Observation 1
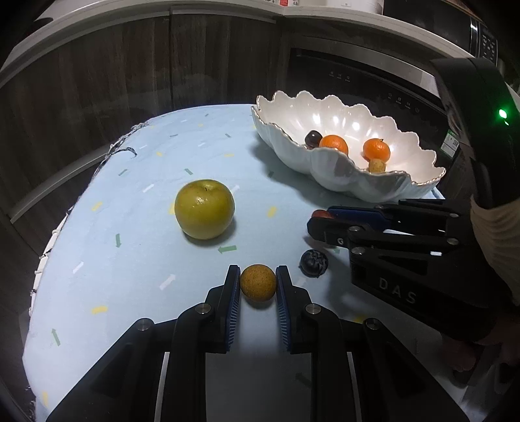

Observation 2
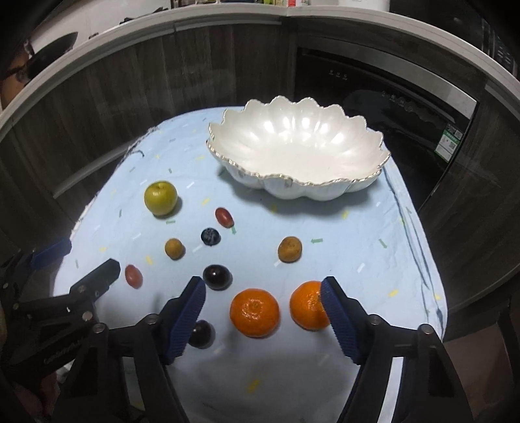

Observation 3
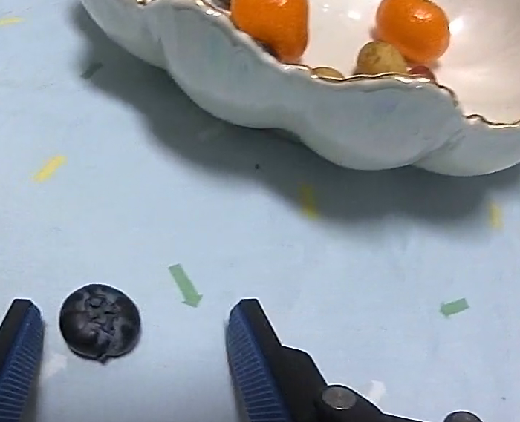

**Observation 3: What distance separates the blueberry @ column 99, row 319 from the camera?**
11.1 cm

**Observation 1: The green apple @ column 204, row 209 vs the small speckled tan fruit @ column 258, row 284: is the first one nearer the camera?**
no

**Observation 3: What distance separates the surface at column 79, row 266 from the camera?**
13.1 cm

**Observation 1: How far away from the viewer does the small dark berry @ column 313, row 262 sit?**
14.0 cm

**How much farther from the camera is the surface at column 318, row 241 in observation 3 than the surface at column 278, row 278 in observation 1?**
5.3 cm

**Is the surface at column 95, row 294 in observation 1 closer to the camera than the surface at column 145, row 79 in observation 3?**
yes

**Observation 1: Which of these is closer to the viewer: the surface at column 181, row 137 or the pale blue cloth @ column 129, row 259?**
the pale blue cloth @ column 129, row 259

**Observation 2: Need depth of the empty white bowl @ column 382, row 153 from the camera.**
24.5 cm

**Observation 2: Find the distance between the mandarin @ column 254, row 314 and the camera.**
15.3 cm

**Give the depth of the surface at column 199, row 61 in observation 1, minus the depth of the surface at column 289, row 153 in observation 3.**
20.0 cm

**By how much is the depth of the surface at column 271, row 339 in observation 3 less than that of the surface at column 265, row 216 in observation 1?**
7.9 cm

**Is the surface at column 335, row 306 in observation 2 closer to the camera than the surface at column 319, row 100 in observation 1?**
yes

